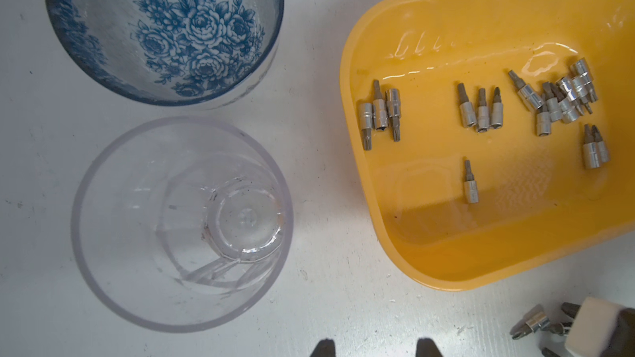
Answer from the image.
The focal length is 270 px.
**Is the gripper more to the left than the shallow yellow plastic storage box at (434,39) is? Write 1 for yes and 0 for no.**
1

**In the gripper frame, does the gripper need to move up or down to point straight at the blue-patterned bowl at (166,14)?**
Up.

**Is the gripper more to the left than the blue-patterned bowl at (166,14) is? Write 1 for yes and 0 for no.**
0

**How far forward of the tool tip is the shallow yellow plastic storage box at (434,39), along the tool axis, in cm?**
16.5 cm.

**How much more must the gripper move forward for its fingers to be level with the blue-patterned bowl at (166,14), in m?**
0.147 m.

